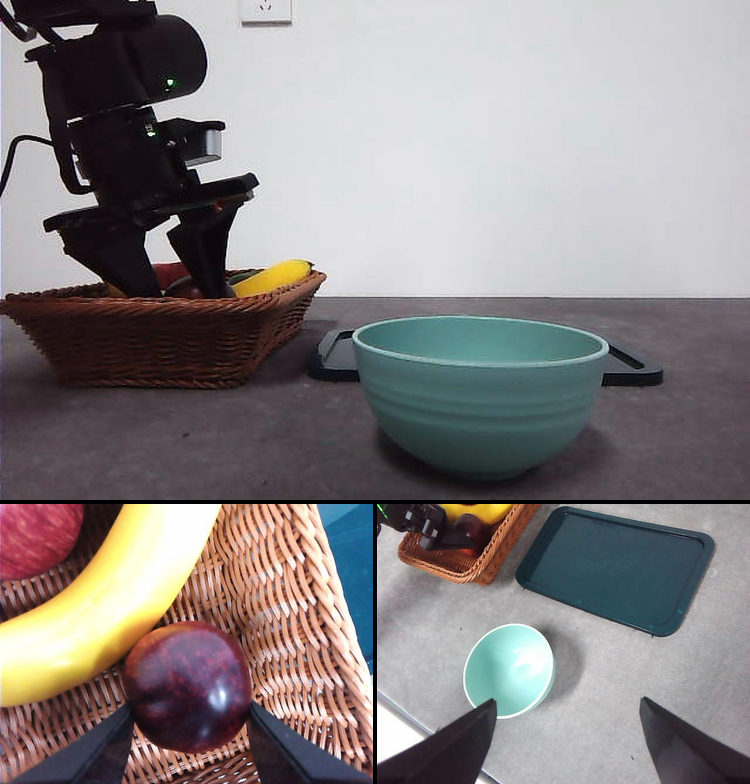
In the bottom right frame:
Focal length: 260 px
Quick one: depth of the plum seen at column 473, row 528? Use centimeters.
About 42.9 cm.

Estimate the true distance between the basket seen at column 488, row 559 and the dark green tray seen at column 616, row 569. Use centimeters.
Best guess: 18.9 cm.

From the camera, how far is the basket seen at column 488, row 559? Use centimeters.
It's about 38.9 cm away.

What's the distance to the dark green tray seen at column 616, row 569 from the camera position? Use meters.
0.388 m.

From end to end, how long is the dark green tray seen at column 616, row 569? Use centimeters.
Maybe 27.0 cm.

